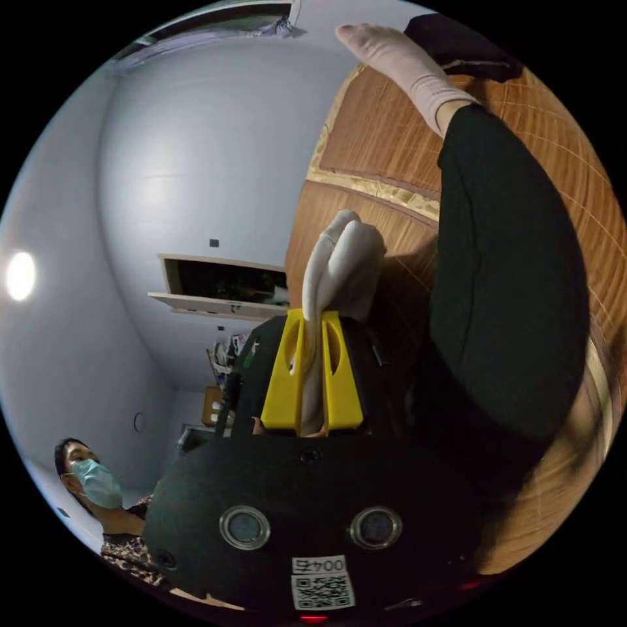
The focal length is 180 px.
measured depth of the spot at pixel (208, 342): 406 cm
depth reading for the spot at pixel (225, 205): 197 cm
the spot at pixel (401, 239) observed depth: 36 cm
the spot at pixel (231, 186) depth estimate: 178 cm
